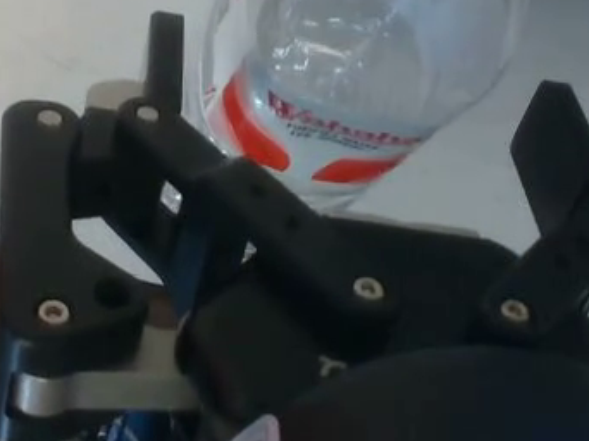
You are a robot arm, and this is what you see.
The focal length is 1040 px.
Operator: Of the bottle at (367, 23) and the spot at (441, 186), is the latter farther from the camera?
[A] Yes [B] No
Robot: [A] Yes
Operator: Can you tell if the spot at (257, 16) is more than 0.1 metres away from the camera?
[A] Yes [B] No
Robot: [A] Yes
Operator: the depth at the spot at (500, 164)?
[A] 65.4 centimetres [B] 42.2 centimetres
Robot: [B] 42.2 centimetres
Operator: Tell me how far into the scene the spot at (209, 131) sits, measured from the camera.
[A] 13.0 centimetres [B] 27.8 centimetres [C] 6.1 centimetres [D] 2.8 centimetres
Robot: [B] 27.8 centimetres
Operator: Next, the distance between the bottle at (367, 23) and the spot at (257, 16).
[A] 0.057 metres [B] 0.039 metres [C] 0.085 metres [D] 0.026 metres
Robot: [D] 0.026 metres
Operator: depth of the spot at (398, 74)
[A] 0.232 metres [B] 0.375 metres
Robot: [A] 0.232 metres
